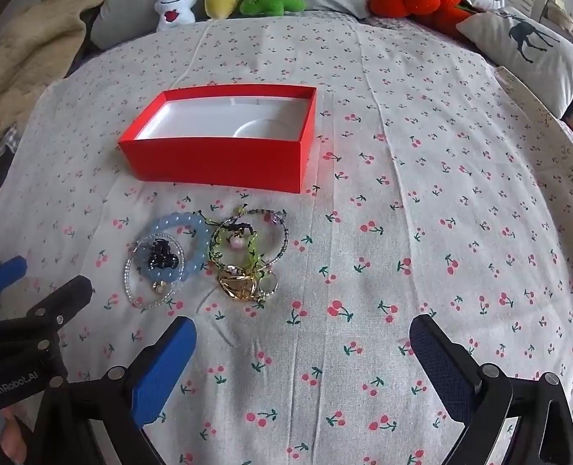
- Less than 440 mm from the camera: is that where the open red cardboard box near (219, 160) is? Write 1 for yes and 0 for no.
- 1
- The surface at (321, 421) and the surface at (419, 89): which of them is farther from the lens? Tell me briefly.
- That's the surface at (419, 89).
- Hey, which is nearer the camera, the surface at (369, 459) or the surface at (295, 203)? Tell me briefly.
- The surface at (369, 459) is in front.
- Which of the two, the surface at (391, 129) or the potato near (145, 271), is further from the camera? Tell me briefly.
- I can't tell, because I don't see any potato.
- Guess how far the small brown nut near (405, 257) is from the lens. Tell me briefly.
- There isn't a small brown nut in this view.
